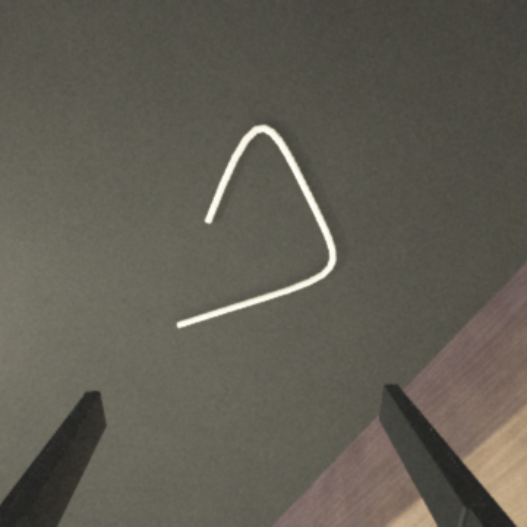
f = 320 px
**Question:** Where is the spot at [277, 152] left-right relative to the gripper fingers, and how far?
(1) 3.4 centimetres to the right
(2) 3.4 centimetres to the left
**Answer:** 1

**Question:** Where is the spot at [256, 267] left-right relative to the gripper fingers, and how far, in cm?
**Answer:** 1.8 centimetres to the right

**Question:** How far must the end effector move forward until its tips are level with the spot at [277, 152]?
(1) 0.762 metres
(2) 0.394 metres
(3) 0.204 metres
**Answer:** 3

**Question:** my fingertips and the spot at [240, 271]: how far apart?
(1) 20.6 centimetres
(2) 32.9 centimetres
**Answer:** 1

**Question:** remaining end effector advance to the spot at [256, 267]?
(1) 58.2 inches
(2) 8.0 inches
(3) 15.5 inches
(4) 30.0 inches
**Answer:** 2

